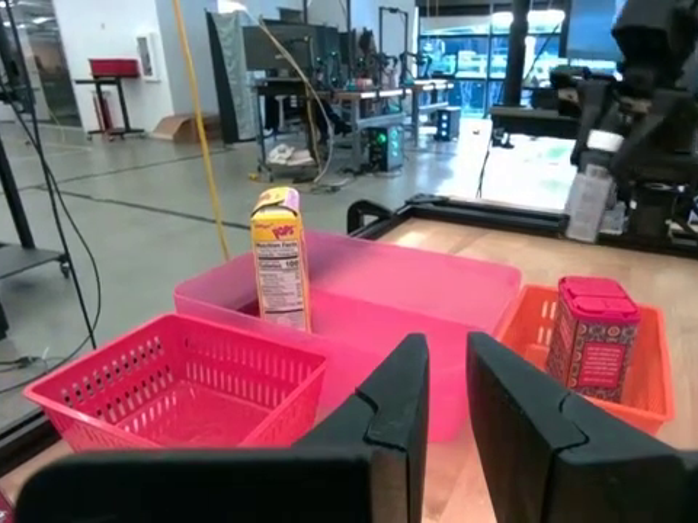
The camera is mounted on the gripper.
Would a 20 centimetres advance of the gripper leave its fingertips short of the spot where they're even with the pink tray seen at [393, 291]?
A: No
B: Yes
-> B
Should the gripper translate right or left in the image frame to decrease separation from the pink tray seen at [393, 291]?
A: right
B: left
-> B
